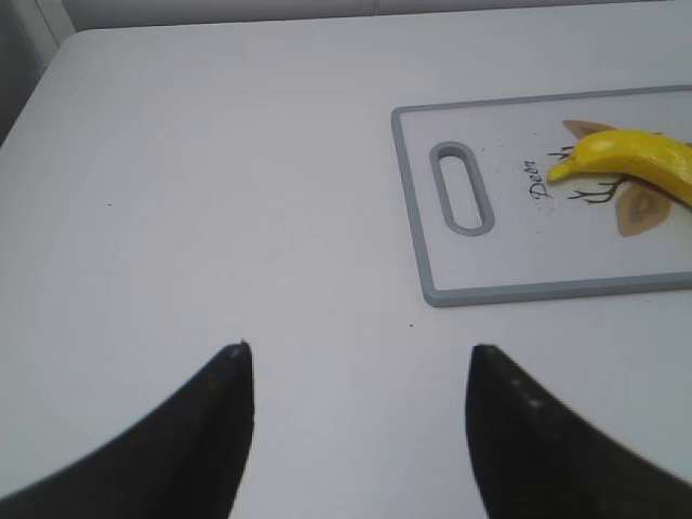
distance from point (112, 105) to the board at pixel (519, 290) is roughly 445 mm
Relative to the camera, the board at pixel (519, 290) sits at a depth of 386 mm.
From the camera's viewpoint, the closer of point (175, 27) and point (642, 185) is point (642, 185).
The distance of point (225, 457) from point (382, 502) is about 238 mm.
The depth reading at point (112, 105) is 557 mm.
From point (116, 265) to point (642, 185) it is 436 mm.
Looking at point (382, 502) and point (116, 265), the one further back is point (116, 265).
